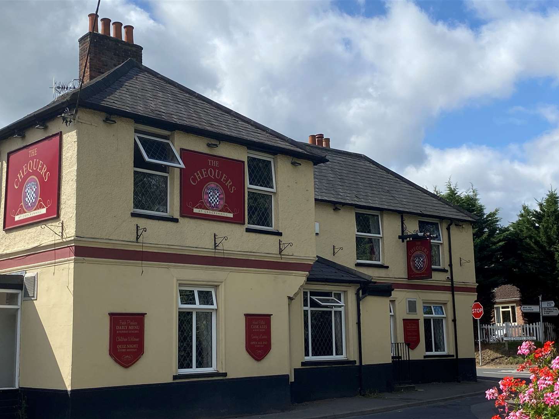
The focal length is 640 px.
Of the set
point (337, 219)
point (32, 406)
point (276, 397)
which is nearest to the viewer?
point (32, 406)

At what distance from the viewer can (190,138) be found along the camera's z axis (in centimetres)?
1417

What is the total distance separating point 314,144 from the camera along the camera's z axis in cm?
2642

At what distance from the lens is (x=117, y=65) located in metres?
16.2

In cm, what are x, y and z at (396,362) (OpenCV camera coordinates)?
(367, 480, 2015)

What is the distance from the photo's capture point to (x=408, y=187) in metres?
24.9

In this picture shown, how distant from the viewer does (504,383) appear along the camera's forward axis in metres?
6.56

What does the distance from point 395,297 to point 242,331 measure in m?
8.38

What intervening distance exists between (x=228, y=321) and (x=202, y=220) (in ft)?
7.57

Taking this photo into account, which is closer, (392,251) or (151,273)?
(151,273)

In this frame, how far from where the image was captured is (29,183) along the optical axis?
13347 millimetres

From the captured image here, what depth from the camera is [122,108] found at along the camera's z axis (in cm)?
1291

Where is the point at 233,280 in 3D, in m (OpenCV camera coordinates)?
(-1.03, 1.59, 14.37)

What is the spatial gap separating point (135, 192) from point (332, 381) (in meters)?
7.68

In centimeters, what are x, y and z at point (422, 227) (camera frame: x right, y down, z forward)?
(518, 65, 2315)

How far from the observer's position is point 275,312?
15.1 meters

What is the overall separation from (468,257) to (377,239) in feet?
15.3

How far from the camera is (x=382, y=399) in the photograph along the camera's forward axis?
17.0m

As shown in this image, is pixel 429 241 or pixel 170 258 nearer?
pixel 170 258

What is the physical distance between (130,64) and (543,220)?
23.7 m

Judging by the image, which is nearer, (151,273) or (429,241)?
(151,273)

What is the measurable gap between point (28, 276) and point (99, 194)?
2.34 meters

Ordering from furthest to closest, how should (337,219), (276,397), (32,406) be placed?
1. (337,219)
2. (276,397)
3. (32,406)
